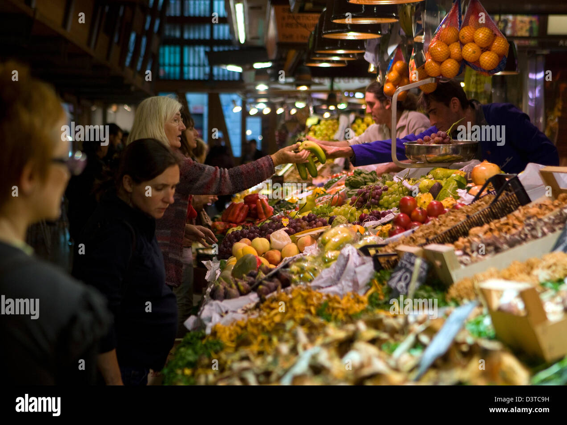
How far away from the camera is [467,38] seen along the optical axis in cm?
341

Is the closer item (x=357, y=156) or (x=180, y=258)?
(x=180, y=258)

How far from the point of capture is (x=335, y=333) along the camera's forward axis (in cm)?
181

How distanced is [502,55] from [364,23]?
1468 mm

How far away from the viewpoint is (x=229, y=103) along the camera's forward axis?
24496 millimetres

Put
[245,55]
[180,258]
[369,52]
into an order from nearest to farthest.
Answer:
1. [180,258]
2. [369,52]
3. [245,55]

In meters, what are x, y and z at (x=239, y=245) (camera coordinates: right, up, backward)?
(-0.29, -0.22, -3.90)

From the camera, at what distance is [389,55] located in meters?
5.10

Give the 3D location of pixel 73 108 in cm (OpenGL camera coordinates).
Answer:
(-468, 232, -1316)

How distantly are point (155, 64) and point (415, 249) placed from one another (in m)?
16.8

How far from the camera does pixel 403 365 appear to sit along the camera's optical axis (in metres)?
1.62

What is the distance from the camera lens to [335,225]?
12.8ft

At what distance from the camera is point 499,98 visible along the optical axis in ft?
33.3

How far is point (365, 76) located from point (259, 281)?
20.1ft

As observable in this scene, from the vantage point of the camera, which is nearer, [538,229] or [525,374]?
[525,374]

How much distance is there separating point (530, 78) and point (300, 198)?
222 inches

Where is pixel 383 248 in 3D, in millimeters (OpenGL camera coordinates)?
(438, -157, -2591)

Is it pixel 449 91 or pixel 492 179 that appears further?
pixel 449 91

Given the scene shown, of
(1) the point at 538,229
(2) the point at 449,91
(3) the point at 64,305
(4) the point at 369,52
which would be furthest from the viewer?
(4) the point at 369,52

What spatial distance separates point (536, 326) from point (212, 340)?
110 cm

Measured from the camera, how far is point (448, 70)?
351 cm

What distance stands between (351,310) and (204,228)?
2480 millimetres

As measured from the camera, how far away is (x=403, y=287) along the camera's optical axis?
2.13m
